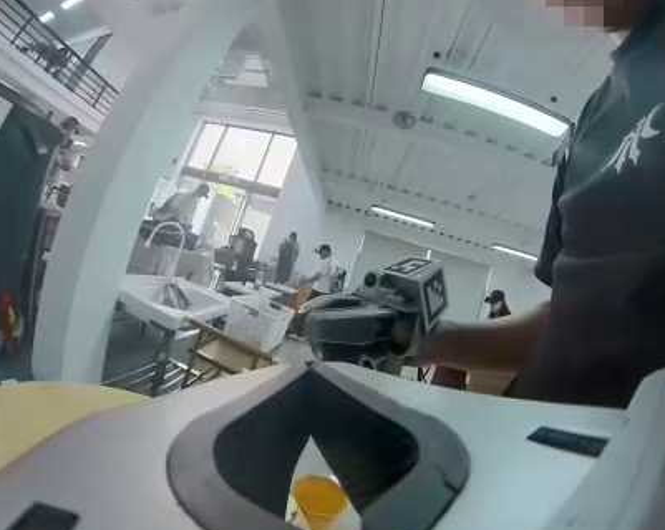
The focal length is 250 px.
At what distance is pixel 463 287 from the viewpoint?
4.743m

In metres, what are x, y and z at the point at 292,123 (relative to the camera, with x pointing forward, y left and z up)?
(2.516, 0.429, 1.583)

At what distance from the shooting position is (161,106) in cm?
68.4

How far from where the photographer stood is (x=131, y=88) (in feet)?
2.115

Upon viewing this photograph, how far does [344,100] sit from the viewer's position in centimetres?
225.5

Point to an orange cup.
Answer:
(315,497)

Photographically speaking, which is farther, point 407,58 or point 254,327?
point 407,58

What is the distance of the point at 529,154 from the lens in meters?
2.177

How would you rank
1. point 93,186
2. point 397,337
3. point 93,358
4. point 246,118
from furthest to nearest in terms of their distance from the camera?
1. point 246,118
2. point 93,358
3. point 93,186
4. point 397,337

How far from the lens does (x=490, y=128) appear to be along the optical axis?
80.28 inches

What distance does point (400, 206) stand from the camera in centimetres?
413.4

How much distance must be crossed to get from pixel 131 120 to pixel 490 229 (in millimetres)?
4869

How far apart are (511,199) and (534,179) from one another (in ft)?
3.264

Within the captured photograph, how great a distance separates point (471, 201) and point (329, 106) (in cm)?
274.2

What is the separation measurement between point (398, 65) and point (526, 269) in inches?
183.78

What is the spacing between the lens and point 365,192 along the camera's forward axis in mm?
4028

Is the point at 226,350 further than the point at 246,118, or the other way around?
the point at 246,118

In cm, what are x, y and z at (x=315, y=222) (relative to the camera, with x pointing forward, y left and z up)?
(446.7, 29.5, 76.0)
